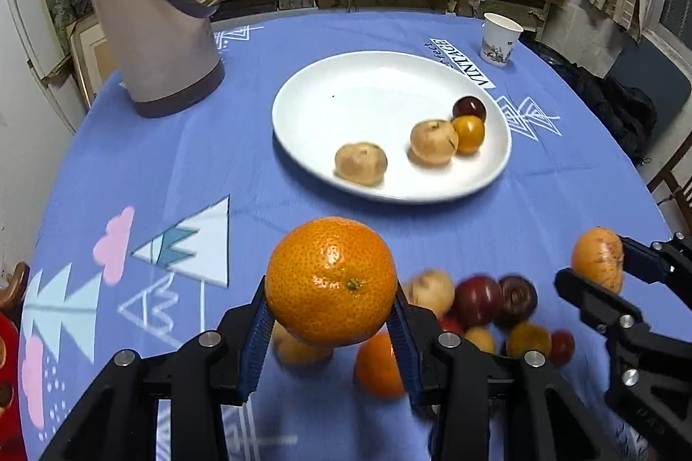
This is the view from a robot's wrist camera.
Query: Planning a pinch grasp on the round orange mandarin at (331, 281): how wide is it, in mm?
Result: 44 mm.
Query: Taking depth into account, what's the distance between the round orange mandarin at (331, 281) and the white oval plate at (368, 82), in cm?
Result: 34.2 cm.
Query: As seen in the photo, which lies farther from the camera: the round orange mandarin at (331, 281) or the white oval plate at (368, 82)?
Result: The white oval plate.
